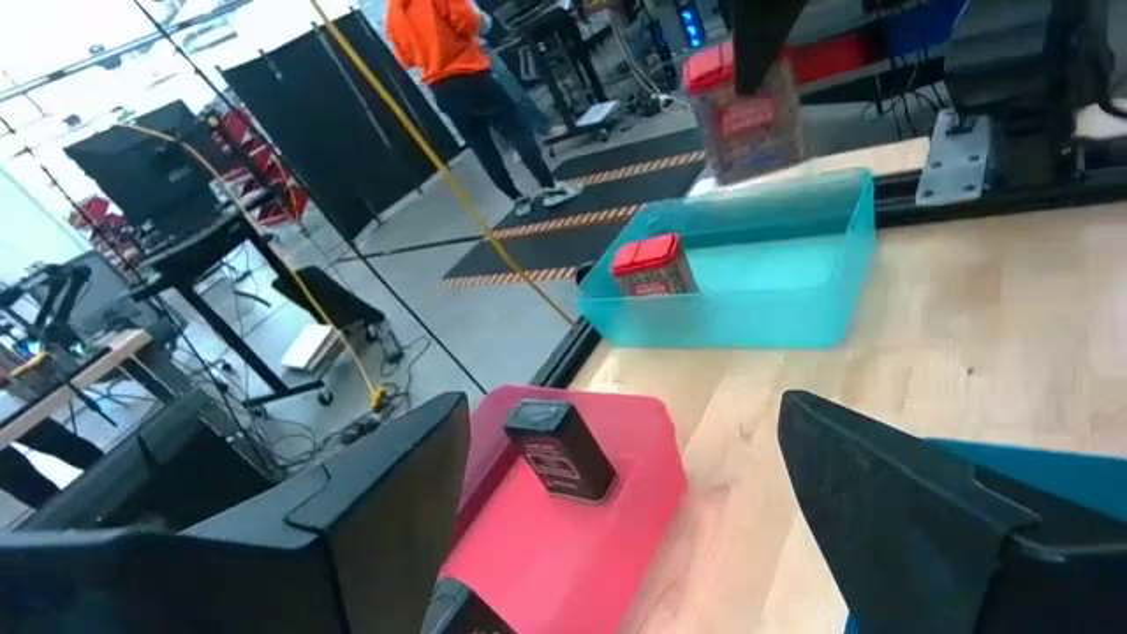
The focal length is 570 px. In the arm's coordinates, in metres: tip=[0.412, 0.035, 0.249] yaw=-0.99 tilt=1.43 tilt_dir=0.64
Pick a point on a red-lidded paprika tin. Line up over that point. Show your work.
Red-lidded paprika tin: pixel (652, 272)
Where the gripper would land: below the image
Offset right in the image ≈ 0.001 m
Offset up in the image ≈ 0.411 m
Image right, in the arm's axes = (cos(yaw), sin(yaw)) = (cos(-0.99), sin(-0.99)) = (0.549, -0.836)
Image up, in the arm's axes = (-sin(yaw), cos(yaw)) = (0.836, 0.549)
Move = offset right · image right + offset up · image up = 0.001 · (0.549, -0.836) + 0.411 · (0.836, 0.549) = (0.344, 0.225) m
Goal = tip + move = (0.412, 0.035) + (0.344, 0.225) = (0.756, 0.260) m
Distance to move = √(0.344² + 0.225²) = 0.411 m
Lined up before moving (within 0.02 m)? 0.411 ≥ 0.02, so no
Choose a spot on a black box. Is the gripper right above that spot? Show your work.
Black box: pixel (546, 428)
Where the gripper would land: below the image
Offset right in the image ≈ -0.103 m
Offset up in the image ≈ 0.231 m
Image right, in the arm's axes = (cos(yaw), sin(yaw)) = (cos(-0.99), sin(-0.99)) = (0.549, -0.836)
Image up, in the arm's axes = (-sin(yaw), cos(yaw)) = (0.836, 0.549)
Move = offset right · image right + offset up · image up = -0.103 · (0.549, -0.836) + 0.231 · (0.836, 0.549) = (0.137, 0.213) m
Goal = tip + move = (0.412, 0.035) + (0.137, 0.213) = (0.549, 0.248) m
Distance to move = √(0.137² + 0.213²) = 0.253 m
Lined up (within 0.02 m)? 0.253 ≥ 0.02, so no
